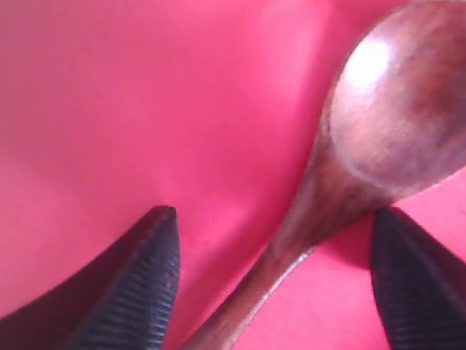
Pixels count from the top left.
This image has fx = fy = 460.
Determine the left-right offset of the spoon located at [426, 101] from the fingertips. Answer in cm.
4 centimeters to the right
